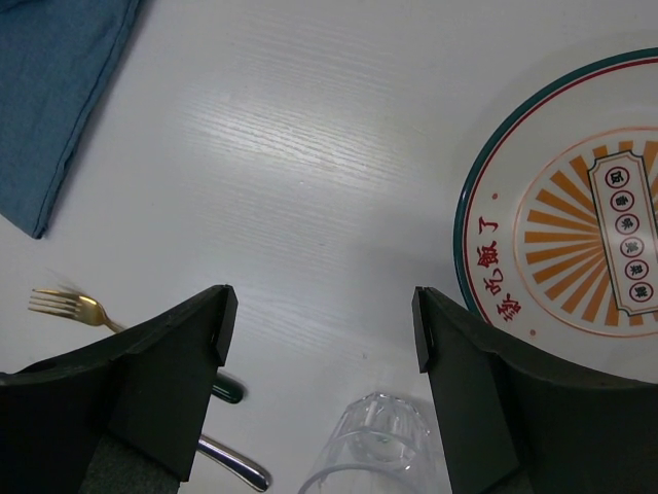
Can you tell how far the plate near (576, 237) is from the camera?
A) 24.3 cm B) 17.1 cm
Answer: A
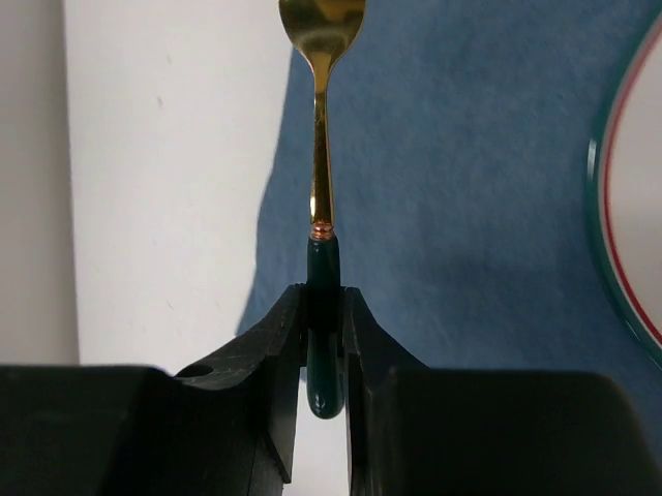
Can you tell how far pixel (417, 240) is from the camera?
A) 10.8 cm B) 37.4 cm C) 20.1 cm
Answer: C
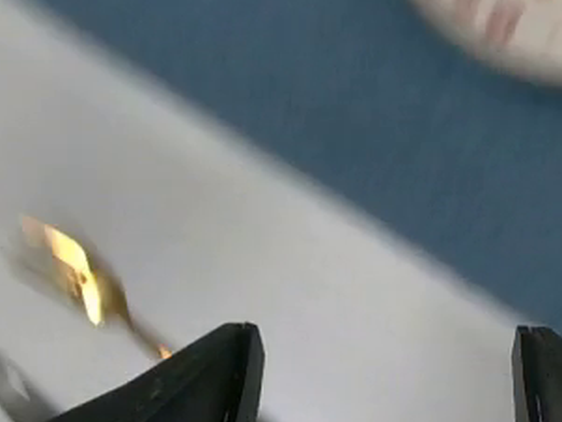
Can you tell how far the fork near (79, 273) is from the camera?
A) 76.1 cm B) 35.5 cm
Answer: B
